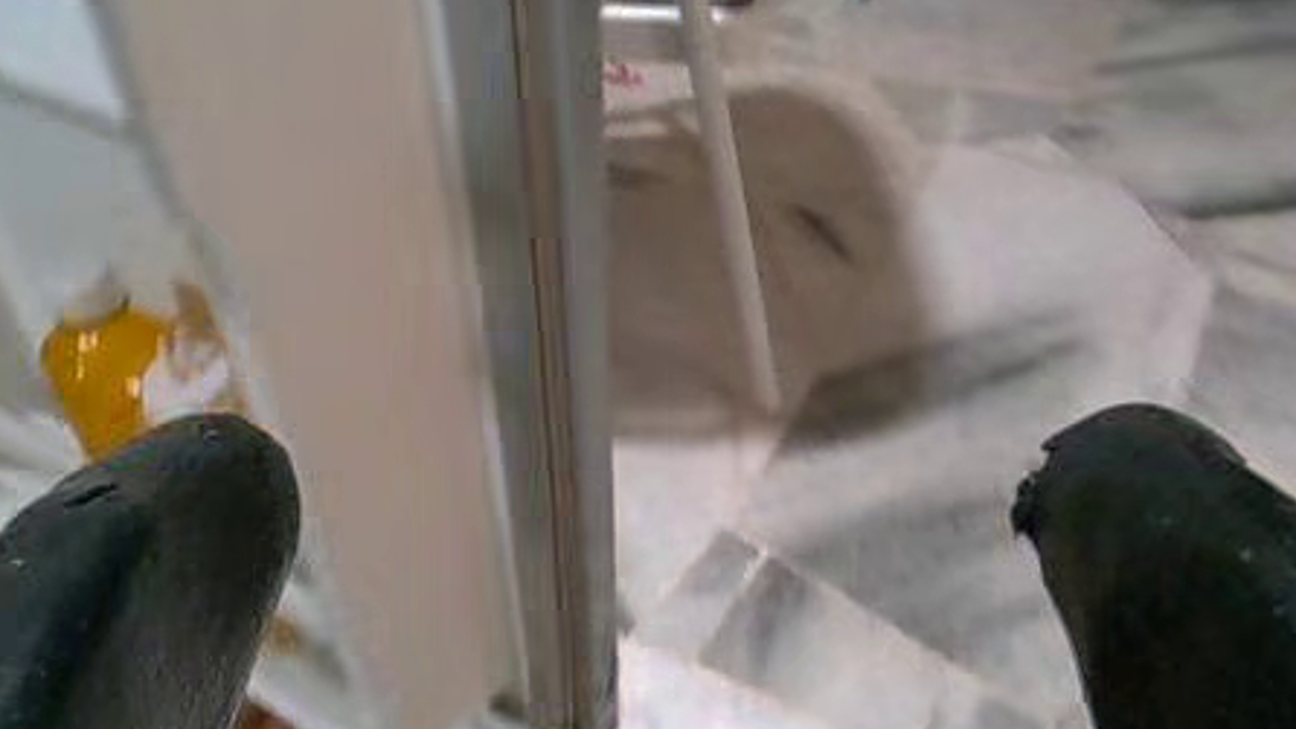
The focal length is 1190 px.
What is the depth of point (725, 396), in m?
1.113
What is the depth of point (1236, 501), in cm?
7.8
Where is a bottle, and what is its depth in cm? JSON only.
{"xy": [106, 344], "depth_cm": 50.1}
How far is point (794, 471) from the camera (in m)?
1.050
